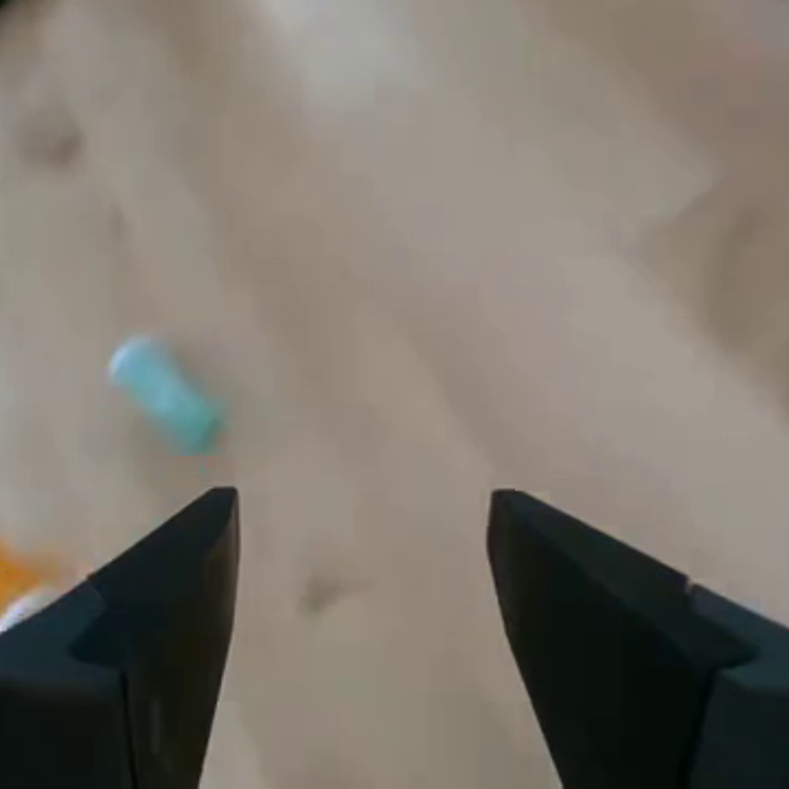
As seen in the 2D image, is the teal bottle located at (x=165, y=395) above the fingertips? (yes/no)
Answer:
yes
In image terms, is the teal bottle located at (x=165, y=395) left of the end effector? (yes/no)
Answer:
yes
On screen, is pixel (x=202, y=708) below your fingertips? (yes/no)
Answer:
yes
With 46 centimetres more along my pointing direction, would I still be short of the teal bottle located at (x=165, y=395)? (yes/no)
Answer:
no
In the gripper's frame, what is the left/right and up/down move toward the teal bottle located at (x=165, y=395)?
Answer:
left by 7.8 centimetres and down by 6.6 centimetres
